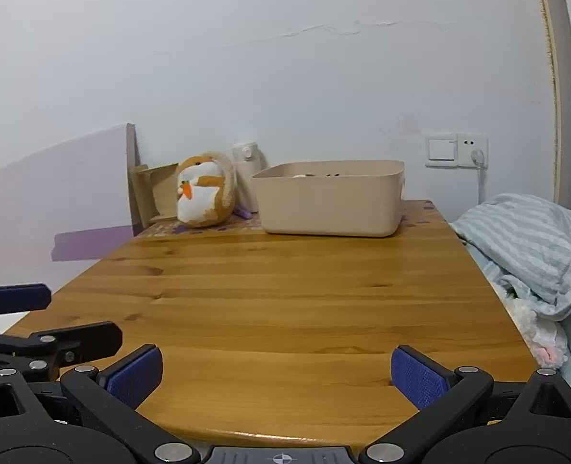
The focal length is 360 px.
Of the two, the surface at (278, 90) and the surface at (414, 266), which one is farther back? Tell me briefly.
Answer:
It's the surface at (278, 90).
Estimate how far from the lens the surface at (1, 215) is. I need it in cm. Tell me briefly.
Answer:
I'd estimate 107.2 cm.
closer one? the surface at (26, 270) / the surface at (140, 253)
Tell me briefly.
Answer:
The surface at (140, 253) is closer to the camera.
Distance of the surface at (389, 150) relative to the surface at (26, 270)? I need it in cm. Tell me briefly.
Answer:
Somewhere around 127.9 cm.
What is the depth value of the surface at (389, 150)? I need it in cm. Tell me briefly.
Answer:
Its depth is about 87.8 cm.
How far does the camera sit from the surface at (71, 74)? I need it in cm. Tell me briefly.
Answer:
The surface at (71, 74) sits about 94.5 cm away.
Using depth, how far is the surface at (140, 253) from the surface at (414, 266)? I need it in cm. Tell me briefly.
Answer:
Just about 55.0 cm.
